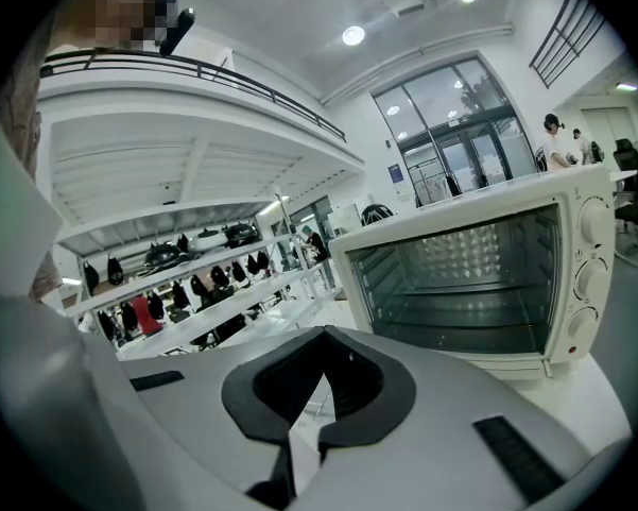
In this picture, how far from the camera is the spot at pixel (316,135)?
=> 2.25 metres
Identify whichever of the spot at pixel (429,121) and the spot at pixel (216,228) lies farther from the camera.
=> the spot at pixel (429,121)
Which has the lower depth value, the spot at pixel (447,243) or the spot at pixel (434,197)?
=> the spot at pixel (447,243)
Is the gap between the camera and the spot at pixel (248,119) smaller than 0.7 metres?
=> nope
Tell me the distance between the camera and the spot at pixel (321,388).
=> 0.27 metres
Give me the direct distance from the spot at pixel (321,388) to the spot at pixel (429,121).
=> 4.92 metres
